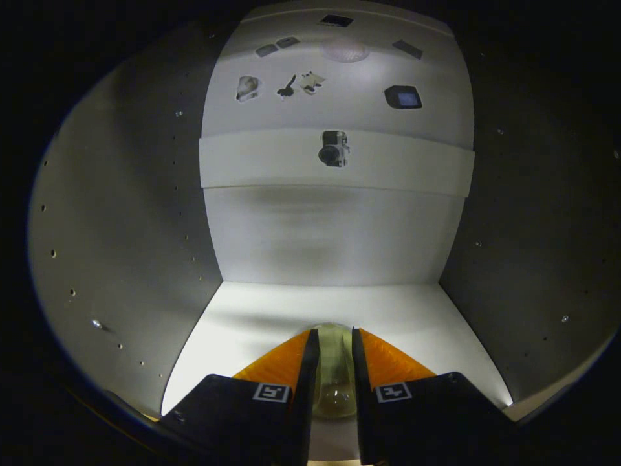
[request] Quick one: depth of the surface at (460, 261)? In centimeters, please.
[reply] around 24 cm
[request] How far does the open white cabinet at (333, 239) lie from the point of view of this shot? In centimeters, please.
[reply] around 27 cm
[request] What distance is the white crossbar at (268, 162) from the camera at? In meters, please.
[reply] around 0.23 m
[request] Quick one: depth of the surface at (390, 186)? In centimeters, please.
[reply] around 24 cm
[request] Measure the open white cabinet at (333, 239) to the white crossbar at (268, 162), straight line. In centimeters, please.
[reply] around 14 cm
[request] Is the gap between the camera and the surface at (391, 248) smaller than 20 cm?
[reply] nope
